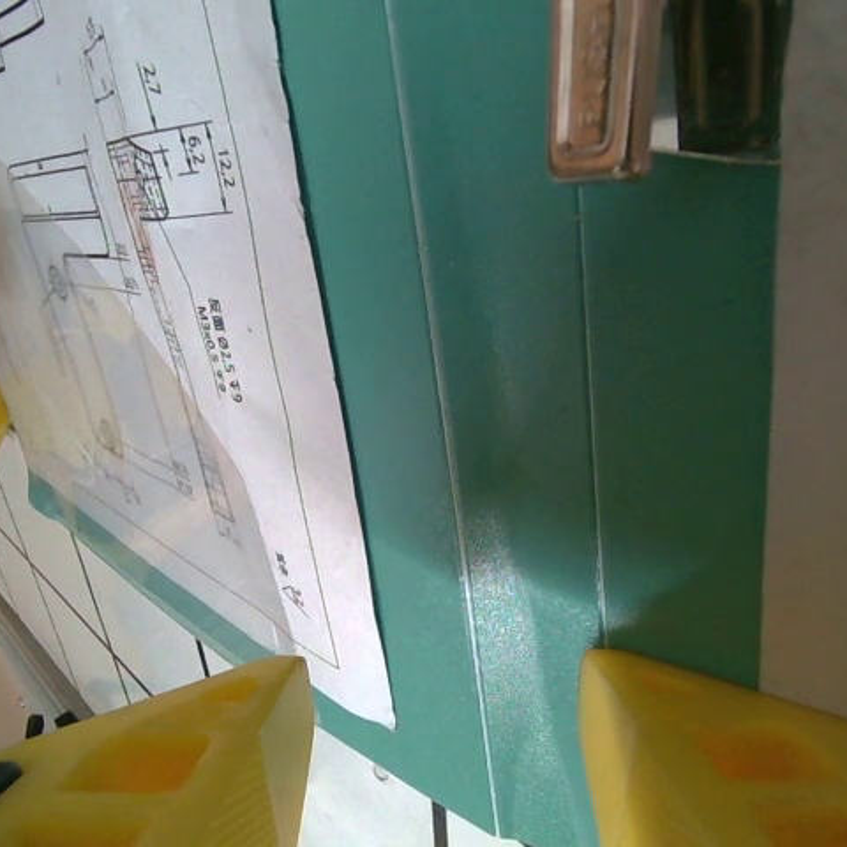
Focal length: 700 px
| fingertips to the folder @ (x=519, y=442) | Right: 8 mm / up: 35 mm / forward: 4 mm. |
